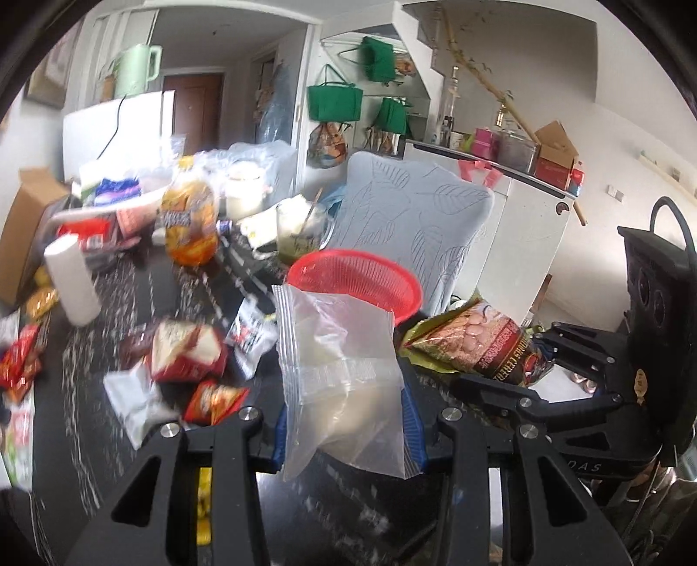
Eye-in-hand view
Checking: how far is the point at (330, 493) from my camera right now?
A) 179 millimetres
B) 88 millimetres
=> A
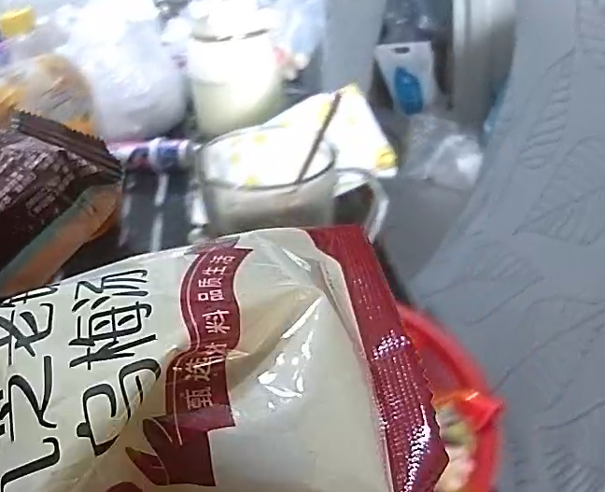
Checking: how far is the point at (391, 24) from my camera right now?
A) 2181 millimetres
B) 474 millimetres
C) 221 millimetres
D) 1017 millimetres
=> A
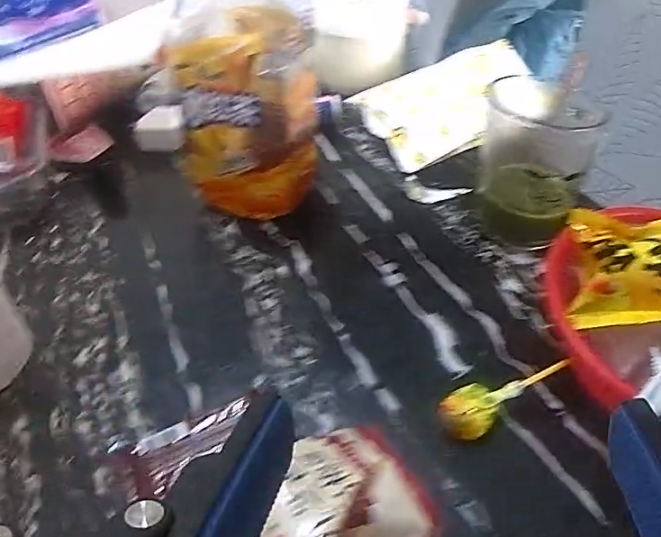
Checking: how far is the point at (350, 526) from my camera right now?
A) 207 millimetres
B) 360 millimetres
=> A
